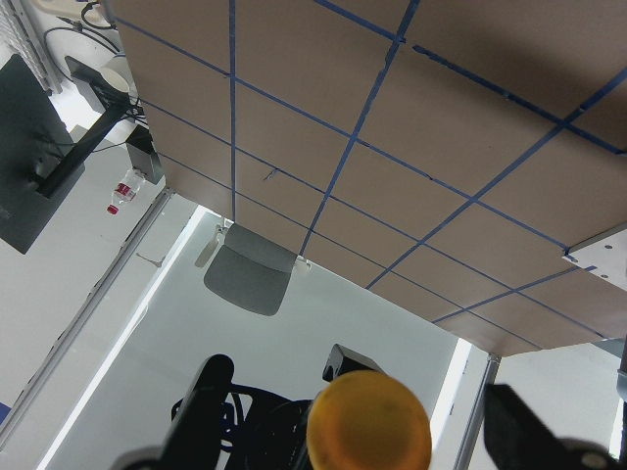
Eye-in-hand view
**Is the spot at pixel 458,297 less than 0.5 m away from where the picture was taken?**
no

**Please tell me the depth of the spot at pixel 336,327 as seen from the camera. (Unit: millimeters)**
approximately 2085 mm

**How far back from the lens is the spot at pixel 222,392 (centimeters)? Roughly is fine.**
approximately 32 cm

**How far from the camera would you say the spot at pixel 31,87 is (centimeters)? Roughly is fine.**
approximately 105 cm

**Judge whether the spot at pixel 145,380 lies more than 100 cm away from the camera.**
yes

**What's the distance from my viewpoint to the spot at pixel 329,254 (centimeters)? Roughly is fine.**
approximately 135 cm

